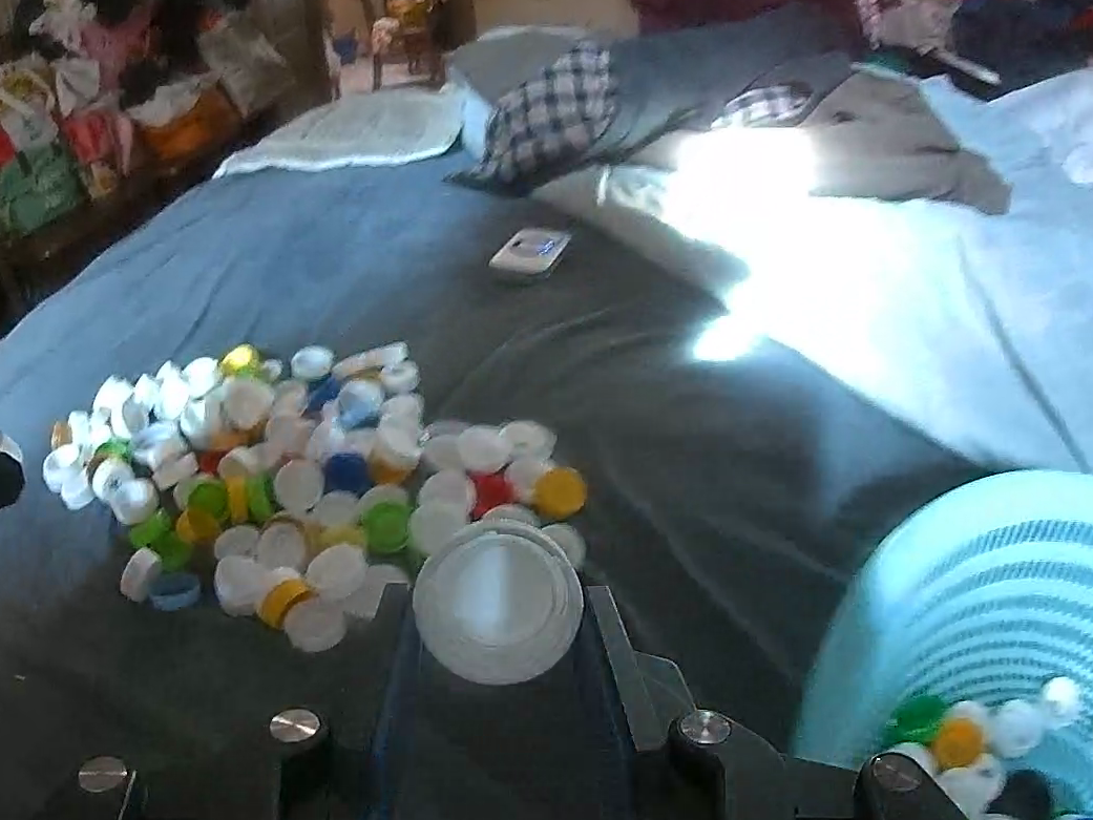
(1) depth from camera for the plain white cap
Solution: Roughly 11.3 centimeters from the viewpoint.
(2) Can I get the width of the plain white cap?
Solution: I'd say 3.0 centimeters.
